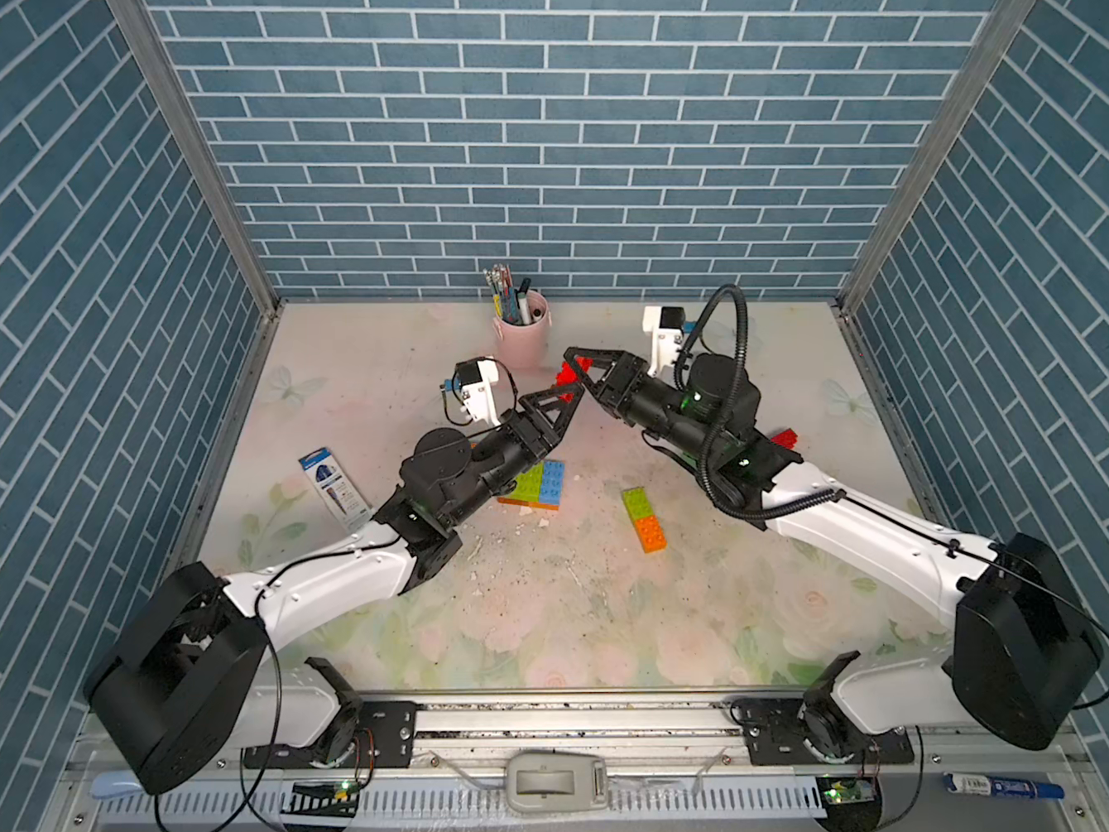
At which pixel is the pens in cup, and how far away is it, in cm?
(509, 302), 103.6 cm
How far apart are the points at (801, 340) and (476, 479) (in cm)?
82.1
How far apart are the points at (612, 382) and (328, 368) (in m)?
0.641
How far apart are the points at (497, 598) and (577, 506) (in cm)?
18.5
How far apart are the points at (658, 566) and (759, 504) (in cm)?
34.9
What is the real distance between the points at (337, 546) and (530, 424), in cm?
23.0
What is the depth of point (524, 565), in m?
0.896
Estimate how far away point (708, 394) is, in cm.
58.9
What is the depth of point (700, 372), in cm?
60.6
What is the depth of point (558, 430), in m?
0.667
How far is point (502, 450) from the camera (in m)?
0.676
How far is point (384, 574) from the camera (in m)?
0.569
